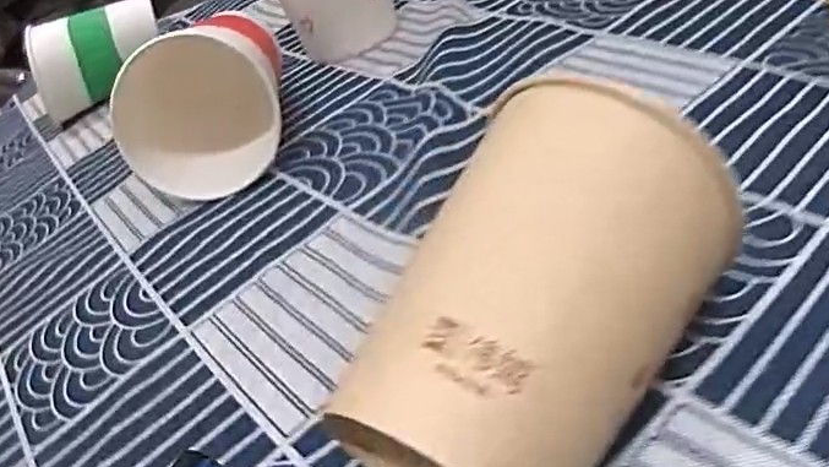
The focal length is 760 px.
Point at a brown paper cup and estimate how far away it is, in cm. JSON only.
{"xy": [590, 223], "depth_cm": 14.4}
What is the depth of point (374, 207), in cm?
26.8
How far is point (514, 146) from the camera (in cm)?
15.5
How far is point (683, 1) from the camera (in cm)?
34.1
